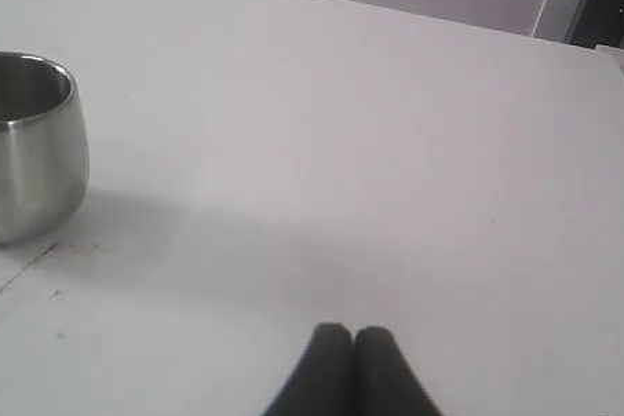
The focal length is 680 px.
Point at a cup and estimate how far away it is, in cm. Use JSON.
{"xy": [4, 146], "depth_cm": 31.8}
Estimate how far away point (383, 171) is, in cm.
48.5
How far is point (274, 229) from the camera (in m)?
0.41
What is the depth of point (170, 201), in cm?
41.7
